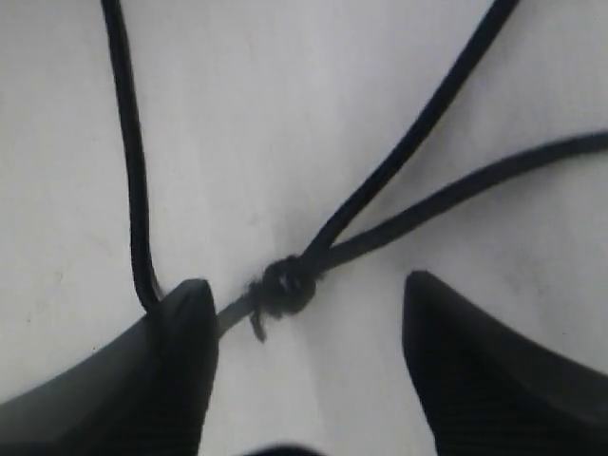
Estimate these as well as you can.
Does the spot at pixel (45,153) lie beyond 38 cm of the camera? (Y/N)
Answer: N
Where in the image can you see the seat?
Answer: not found
How far back from the lens is the knot, in centimeters? Digits only.
Answer: 19.3
